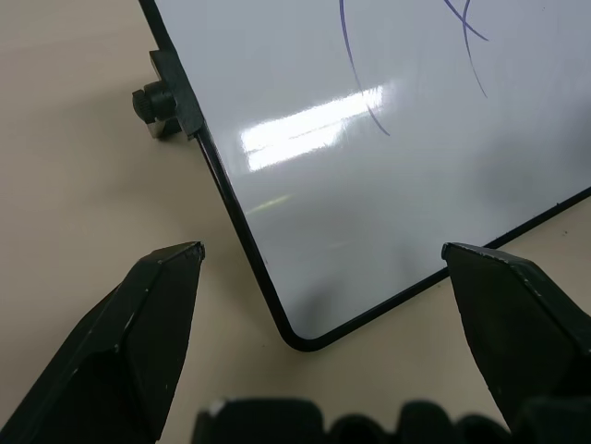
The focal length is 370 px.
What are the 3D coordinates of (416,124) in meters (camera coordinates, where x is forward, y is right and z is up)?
(0.167, 0.056, 0.046)

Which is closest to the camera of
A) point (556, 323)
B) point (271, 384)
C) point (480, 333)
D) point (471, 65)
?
point (556, 323)

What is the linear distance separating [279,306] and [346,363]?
0.04m

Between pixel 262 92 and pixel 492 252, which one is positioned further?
pixel 262 92

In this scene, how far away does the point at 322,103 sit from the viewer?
155mm

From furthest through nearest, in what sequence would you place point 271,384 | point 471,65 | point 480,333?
point 471,65, point 271,384, point 480,333

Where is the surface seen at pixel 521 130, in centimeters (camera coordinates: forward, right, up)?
(18.5, 11.7, 4.8)

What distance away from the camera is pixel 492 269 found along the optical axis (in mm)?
82

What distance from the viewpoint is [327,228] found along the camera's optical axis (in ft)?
0.51

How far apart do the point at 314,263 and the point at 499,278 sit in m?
0.08

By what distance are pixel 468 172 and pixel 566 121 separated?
2.85 inches

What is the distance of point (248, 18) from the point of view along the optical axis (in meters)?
0.15

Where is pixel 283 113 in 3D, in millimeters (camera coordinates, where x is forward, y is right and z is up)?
(150, -4, 46)

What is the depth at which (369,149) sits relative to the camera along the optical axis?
16.1cm

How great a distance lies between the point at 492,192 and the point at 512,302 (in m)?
0.12

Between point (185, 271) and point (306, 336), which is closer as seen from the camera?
point (185, 271)

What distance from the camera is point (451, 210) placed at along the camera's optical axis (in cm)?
17.2

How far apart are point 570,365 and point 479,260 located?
0.03m

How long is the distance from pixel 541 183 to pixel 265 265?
152 mm

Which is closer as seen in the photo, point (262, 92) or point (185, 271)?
point (185, 271)

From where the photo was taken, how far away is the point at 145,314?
0.217 ft

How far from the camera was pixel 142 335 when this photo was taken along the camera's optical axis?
65mm

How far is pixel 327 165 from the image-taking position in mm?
156
